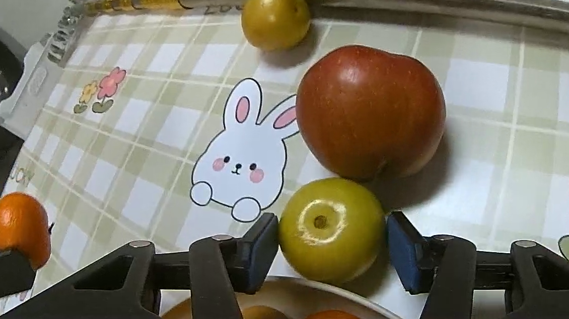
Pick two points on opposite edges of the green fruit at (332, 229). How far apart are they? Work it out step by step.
True size ~ 4.4 cm
Edges: (322, 281), (342, 179)
Size in the image = sqrt((342 - 322)**2 + (281 - 179)**2) = 104 px
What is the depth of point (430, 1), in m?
0.217
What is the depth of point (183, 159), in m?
0.249
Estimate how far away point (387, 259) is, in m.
0.171
